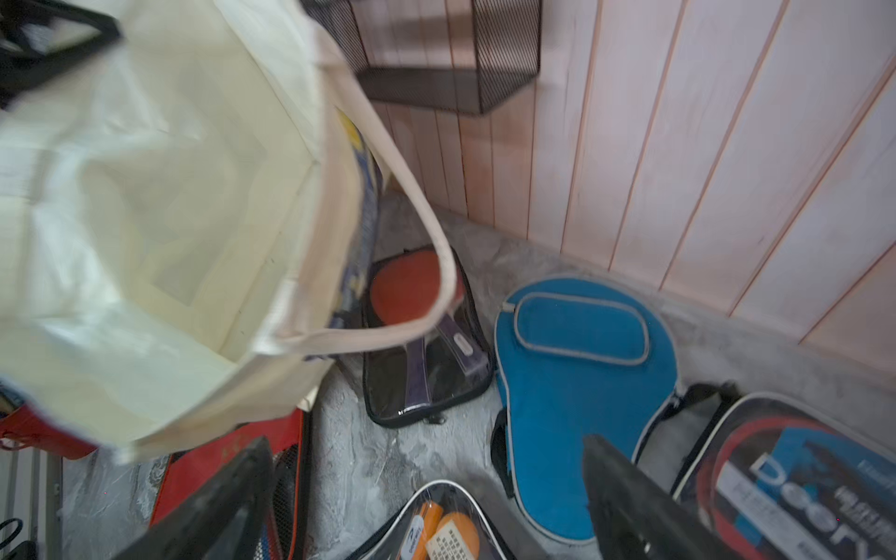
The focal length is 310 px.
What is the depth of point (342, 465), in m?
0.377
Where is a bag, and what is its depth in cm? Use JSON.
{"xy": [583, 345], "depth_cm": 38.1}
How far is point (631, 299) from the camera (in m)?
0.406
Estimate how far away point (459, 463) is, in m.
0.351
